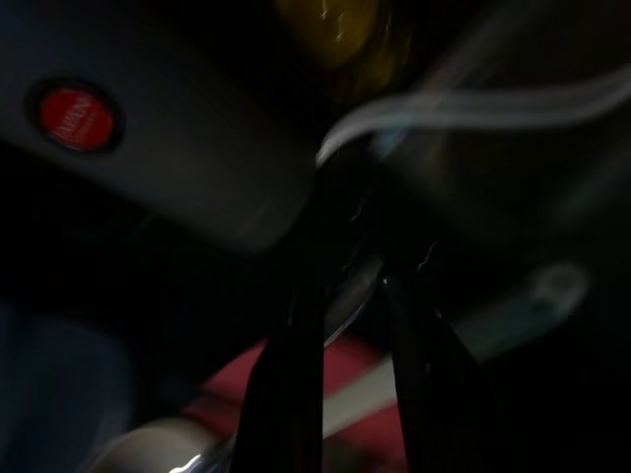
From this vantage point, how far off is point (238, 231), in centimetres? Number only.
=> 32.1
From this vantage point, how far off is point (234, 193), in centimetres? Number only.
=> 29.2
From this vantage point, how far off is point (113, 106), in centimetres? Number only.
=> 22.3
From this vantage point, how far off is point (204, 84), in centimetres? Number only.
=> 24.7
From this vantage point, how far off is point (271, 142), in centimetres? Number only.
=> 28.7
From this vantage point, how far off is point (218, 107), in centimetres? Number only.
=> 25.6
